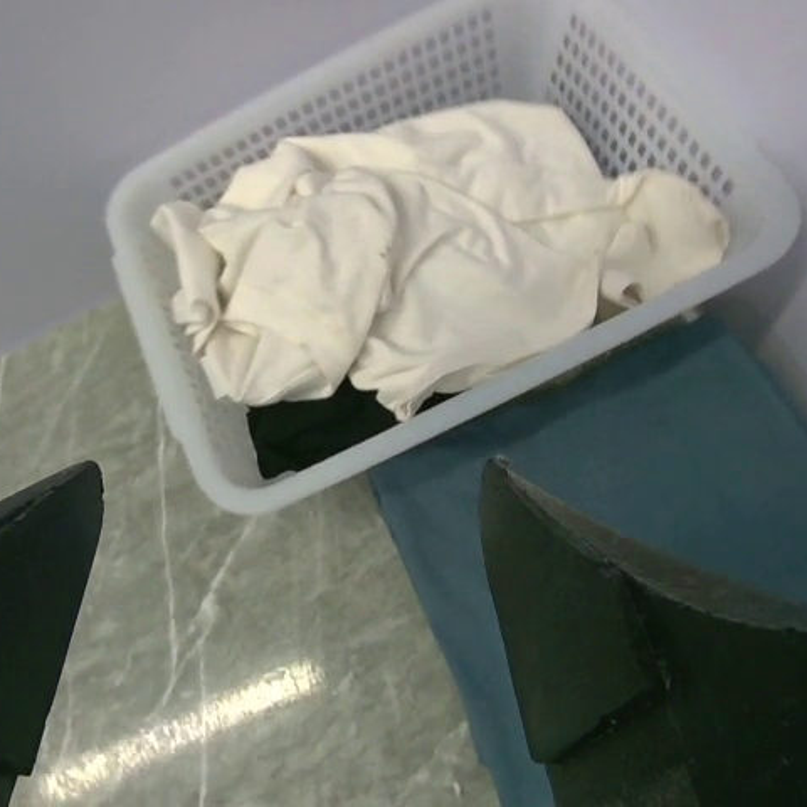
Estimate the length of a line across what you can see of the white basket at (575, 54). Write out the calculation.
Actual size: about 35.0 cm
Opposite edges: (149, 364), (699, 89)
Apparent size = sqrt((699 - 149)^2 + (364 - 89)^2) = 615 px
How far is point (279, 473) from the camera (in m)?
0.40
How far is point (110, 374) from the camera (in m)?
0.53
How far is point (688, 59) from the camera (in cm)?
37.2
